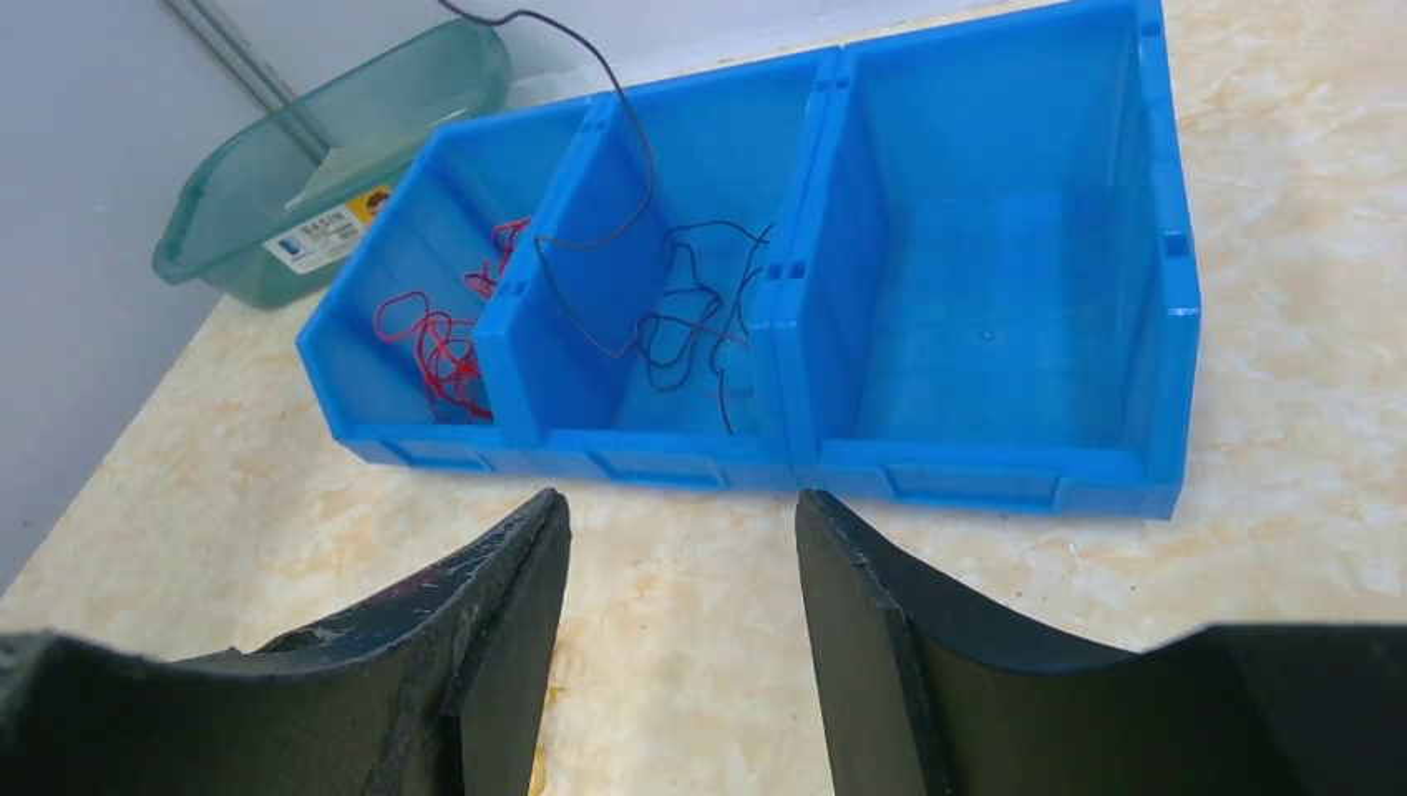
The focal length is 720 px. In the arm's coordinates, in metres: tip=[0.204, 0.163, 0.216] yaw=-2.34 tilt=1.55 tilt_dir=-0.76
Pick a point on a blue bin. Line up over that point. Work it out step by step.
Blue bin: pixel (989, 315)
Where the gripper would land: (867, 742)
Offset right in the picture ≈ 0.100 m
Offset up in the picture ≈ 0.209 m
Picture right, in the arm's axes = (cos(yaw), sin(yaw)) = (cos(-2.34), sin(-2.34)) = (-0.696, -0.718)
Picture up, in the arm's axes = (-sin(yaw), cos(yaw)) = (0.718, -0.696)
Move = offset right × picture right + offset up × picture up = 0.100 × (-0.696, -0.718) + 0.209 × (0.718, -0.696) = (0.080, -0.217) m
Goal = tip + move = (0.204, 0.163) + (0.080, -0.217) = (0.284, -0.054) m
Distance to move = √(0.080² + (-0.217)²) = 0.231 m
Already lined up (within 0.02 m)? 0.231 ≥ 0.02, so no
